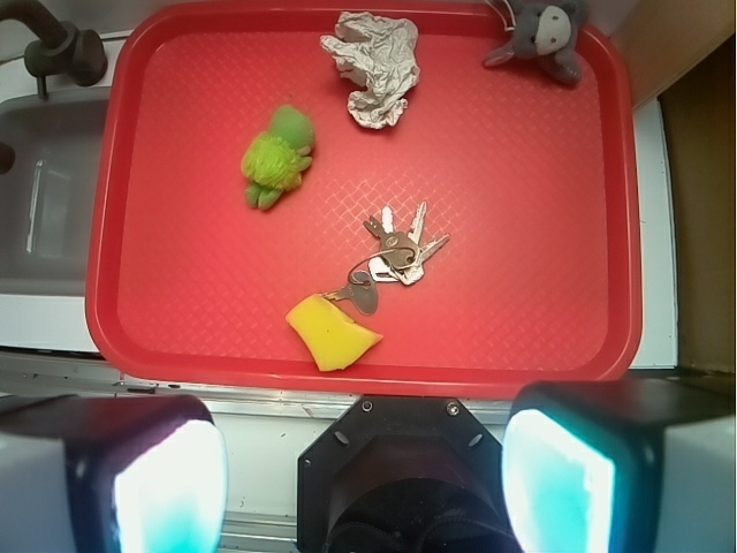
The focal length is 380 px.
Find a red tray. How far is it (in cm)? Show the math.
Position in the image: (540, 347)
Opposite edges: (100, 183), (637, 209)
Apparent span = √((637 − 100)² + (209 − 183)²) = 538 px
True span ≈ 43.2 cm
Distance = focal length × true span ÷ apparent span = 380 × 43.2 ÷ 538 = 30.5 cm
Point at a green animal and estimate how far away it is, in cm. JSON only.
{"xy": [276, 157], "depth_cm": 28.8}
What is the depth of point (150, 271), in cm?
30.1
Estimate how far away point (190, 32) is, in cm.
32.3
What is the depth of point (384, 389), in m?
0.276
